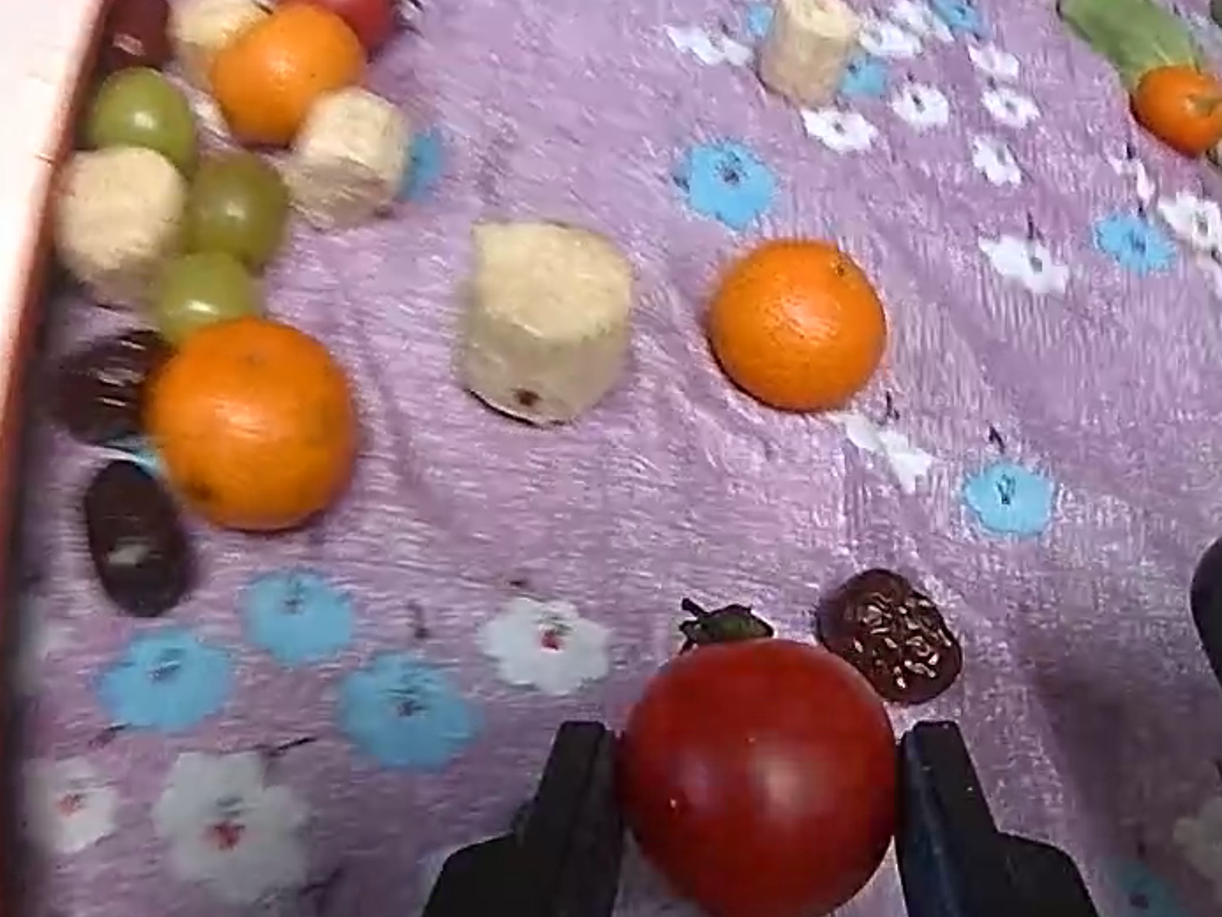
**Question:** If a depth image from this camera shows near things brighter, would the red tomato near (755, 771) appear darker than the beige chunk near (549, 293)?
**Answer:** No.

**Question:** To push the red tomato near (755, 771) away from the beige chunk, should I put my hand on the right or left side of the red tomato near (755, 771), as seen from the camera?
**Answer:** Left.

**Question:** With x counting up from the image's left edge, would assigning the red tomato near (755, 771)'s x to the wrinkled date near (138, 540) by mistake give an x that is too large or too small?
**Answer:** Too large.

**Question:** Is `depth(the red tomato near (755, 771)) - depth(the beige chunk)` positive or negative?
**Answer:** Negative.

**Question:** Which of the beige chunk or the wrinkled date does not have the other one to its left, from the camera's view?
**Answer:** The wrinkled date.

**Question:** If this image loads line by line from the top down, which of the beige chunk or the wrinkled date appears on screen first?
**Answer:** The beige chunk.

